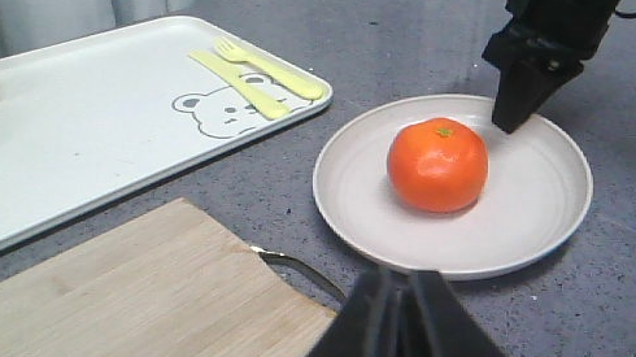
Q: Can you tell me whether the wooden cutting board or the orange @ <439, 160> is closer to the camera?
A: The wooden cutting board.
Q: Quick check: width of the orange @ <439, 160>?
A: 71 mm.
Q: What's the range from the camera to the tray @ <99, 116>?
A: 555 mm.
